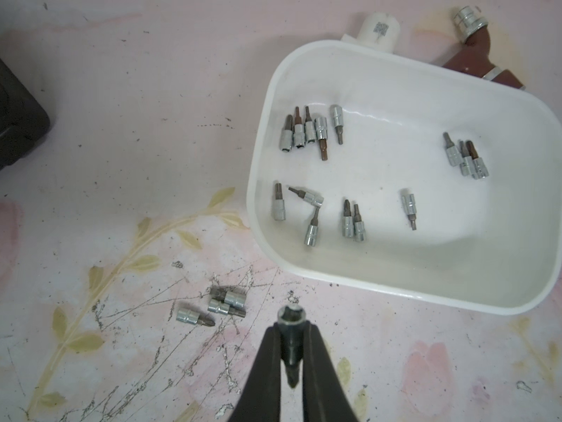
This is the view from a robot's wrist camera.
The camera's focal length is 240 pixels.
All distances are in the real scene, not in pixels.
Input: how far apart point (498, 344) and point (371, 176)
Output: 0.207 m.
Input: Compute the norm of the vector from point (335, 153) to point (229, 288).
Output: 0.158 m.
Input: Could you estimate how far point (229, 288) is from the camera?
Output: 0.226 m.
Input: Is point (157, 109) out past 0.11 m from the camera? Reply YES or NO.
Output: YES.
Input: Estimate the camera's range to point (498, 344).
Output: 0.234 m.
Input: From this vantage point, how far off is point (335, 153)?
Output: 0.232 m.
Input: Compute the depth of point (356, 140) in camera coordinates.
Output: 0.234 m.
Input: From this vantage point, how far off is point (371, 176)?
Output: 0.233 m.
